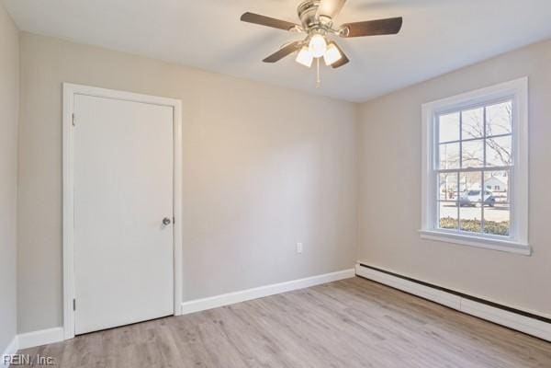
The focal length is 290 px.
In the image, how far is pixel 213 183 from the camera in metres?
3.10

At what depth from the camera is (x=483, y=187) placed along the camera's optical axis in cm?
291

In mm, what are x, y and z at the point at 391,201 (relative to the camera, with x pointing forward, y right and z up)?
(3777, 1516, -222)

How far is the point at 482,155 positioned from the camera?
2.93m

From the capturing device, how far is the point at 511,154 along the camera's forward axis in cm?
269

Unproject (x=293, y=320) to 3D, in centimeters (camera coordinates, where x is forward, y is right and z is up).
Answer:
(280, 17, -132)

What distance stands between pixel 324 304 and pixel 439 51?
2.74 m

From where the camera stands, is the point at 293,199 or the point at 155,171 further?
the point at 293,199

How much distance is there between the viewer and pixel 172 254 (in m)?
2.86

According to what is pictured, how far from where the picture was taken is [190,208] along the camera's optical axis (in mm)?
2965

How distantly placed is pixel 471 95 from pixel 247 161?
2.41m

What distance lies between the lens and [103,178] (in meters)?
2.55

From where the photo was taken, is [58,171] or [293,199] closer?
[58,171]

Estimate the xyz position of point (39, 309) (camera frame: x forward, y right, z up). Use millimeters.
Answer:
(2314, -1891, -1002)

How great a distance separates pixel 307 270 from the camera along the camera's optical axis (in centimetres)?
375

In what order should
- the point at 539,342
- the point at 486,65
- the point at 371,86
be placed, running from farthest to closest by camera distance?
the point at 371,86, the point at 486,65, the point at 539,342

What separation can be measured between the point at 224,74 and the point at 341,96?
1.63 metres

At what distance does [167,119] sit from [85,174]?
87 cm

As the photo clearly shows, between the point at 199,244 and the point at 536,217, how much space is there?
310 centimetres

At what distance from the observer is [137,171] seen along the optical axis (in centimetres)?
270

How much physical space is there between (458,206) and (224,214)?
2545 millimetres

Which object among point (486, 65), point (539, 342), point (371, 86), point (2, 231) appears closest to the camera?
point (2, 231)

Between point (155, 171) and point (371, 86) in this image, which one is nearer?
point (155, 171)
